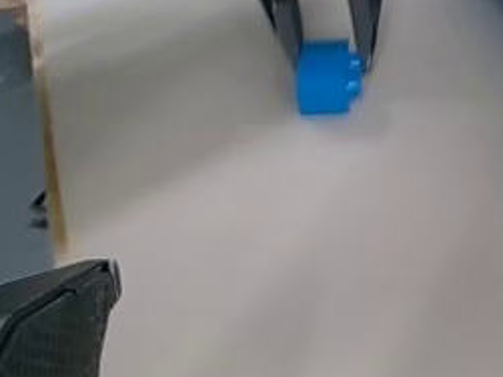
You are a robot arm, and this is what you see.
Do you know how wide the blue block at (x=327, y=75) is? [inches]

1.0 inches

